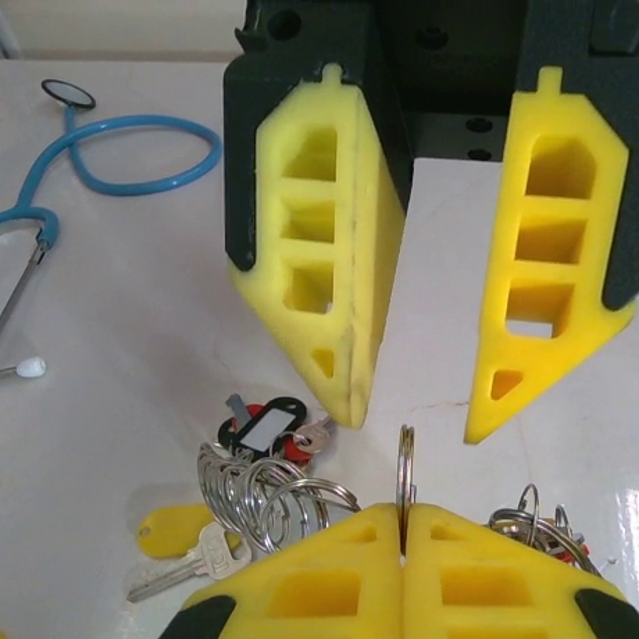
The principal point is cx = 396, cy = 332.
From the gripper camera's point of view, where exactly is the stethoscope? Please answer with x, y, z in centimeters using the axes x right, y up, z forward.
-31.5, 23.1, 53.2
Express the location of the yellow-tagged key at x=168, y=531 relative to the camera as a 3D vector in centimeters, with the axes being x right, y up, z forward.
-10.4, -9.0, 24.7
